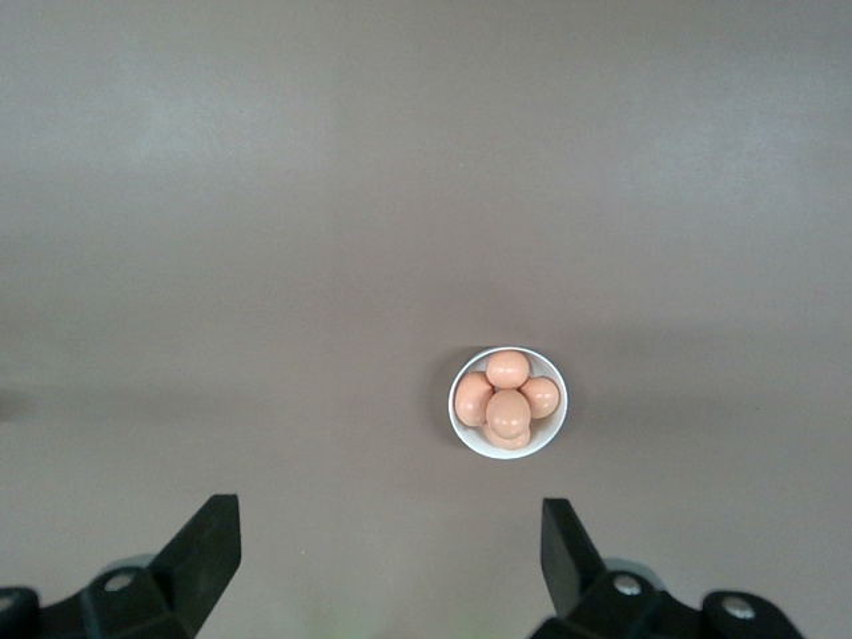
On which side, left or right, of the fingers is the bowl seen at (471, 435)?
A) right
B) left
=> A
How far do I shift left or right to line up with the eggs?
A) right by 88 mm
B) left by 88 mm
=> A
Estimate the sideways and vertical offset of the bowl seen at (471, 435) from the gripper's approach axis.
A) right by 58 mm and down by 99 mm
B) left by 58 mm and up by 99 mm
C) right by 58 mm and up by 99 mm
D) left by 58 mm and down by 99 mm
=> A
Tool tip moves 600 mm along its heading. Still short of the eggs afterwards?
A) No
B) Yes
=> A
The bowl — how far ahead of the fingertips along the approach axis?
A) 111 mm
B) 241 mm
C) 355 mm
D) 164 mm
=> C
